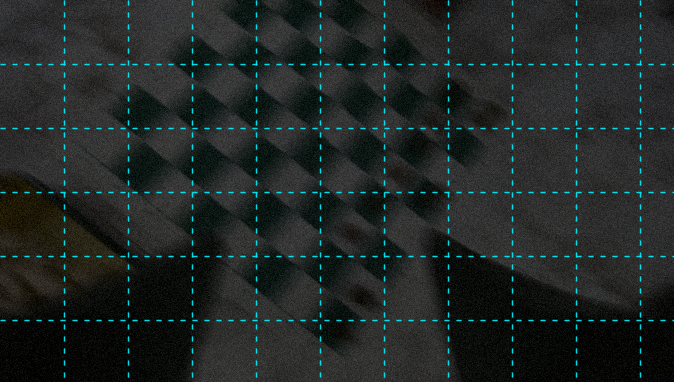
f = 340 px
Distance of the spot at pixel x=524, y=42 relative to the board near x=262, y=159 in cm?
Roughly 34.1 cm
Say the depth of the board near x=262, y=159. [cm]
Roughly 32.5 cm
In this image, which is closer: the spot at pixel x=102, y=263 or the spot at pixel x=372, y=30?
The spot at pixel x=102, y=263
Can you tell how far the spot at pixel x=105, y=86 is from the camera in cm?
Roughly 31.4 cm
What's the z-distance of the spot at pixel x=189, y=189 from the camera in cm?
Roughly 30.8 cm
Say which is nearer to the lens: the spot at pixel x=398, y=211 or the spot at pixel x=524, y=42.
The spot at pixel x=398, y=211
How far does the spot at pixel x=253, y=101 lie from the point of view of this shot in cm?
Roughly 33.4 cm
